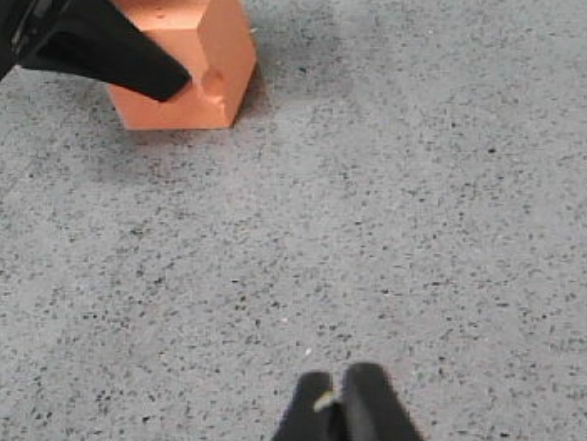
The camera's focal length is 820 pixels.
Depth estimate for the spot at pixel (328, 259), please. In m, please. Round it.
0.35
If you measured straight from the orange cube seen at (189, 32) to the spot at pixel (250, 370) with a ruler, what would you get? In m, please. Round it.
0.16
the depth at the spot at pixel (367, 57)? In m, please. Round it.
0.45
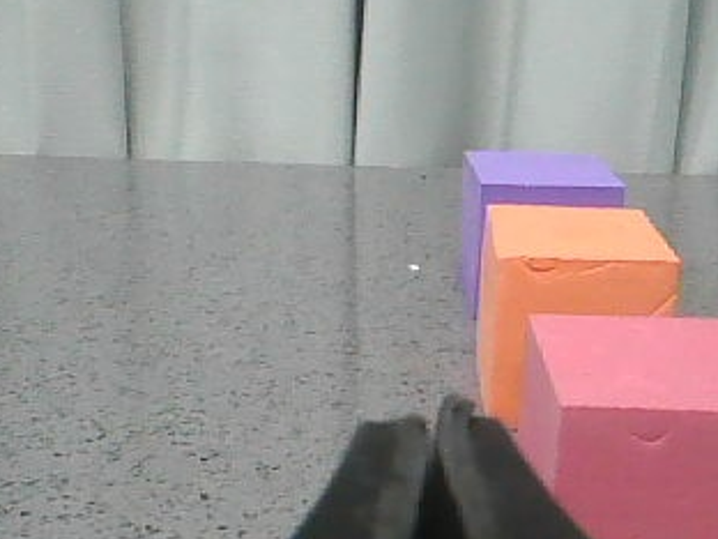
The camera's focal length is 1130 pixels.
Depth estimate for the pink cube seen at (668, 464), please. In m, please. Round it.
0.27
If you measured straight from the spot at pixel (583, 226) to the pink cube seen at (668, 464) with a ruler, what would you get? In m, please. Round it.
0.14
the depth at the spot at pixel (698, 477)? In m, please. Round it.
0.27
